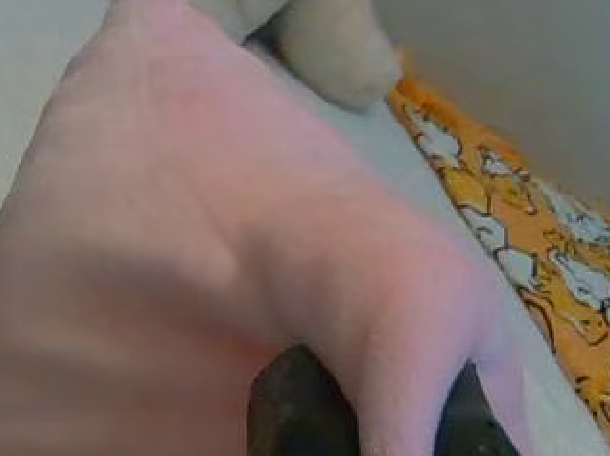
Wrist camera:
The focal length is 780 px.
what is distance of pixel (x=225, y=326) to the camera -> 4.4 in
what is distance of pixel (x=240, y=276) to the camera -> 4.4 in
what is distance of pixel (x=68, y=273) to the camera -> 5.9 in
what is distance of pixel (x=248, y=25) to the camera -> 42.1 in
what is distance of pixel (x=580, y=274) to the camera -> 46.3 in
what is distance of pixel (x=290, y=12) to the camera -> 43.7 in
